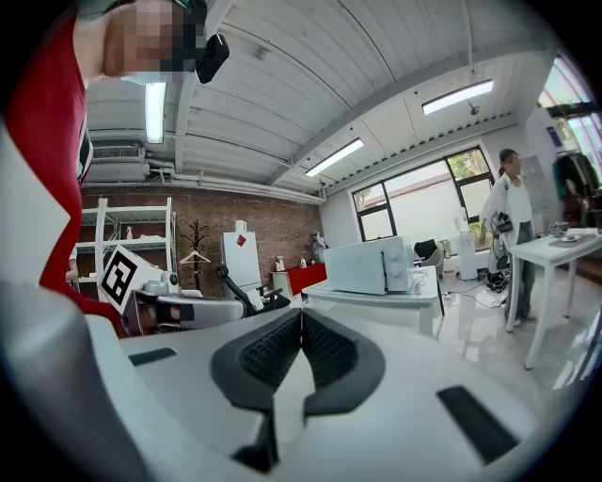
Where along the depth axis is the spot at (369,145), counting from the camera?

2.34 metres

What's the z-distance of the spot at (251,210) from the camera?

2.94 metres

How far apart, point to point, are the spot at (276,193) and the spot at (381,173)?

2.60 metres

